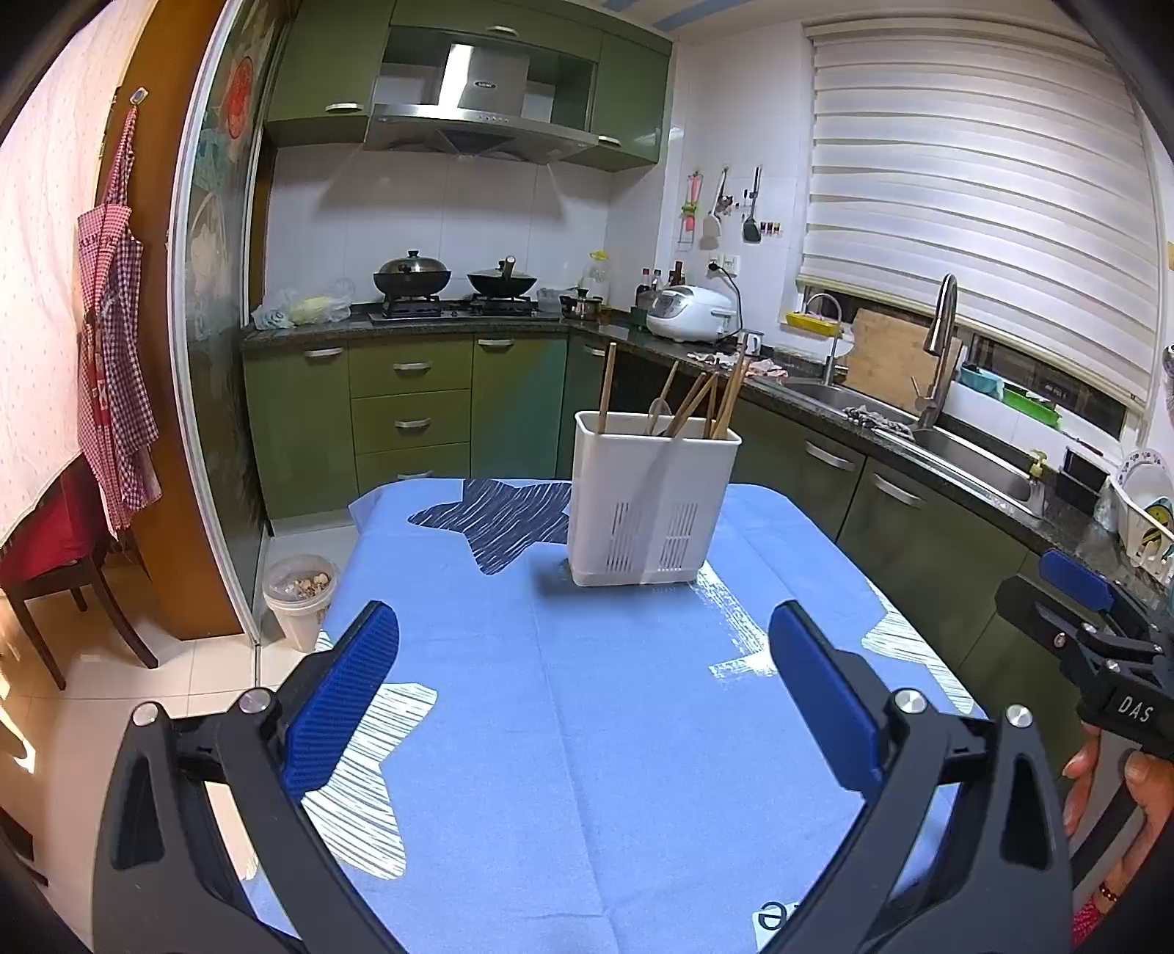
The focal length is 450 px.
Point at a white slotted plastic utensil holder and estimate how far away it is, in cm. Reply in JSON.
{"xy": [646, 498], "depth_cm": 39.3}
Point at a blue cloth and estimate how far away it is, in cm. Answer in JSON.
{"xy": [605, 780], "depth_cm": 24.7}
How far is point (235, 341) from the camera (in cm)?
116.8
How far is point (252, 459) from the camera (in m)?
1.37
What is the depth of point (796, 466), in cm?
96.5
